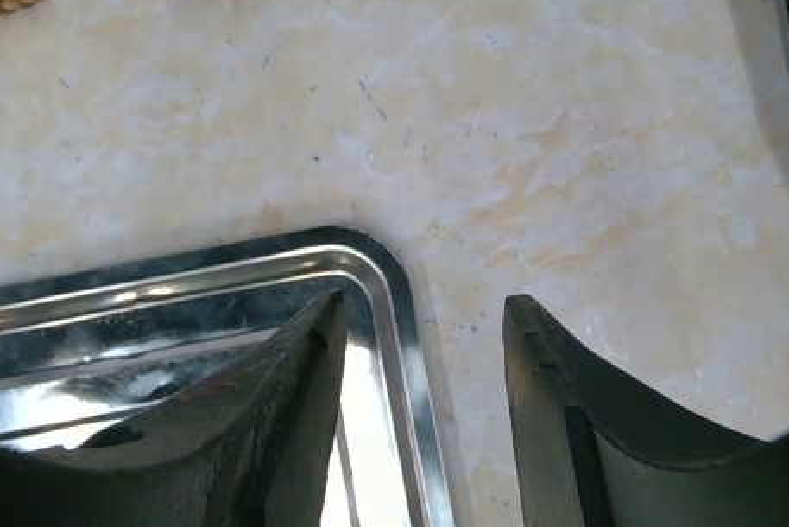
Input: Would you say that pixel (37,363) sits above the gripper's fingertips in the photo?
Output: No.
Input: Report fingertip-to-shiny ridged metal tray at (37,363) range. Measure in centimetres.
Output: Around 24.0 cm, I'd say.
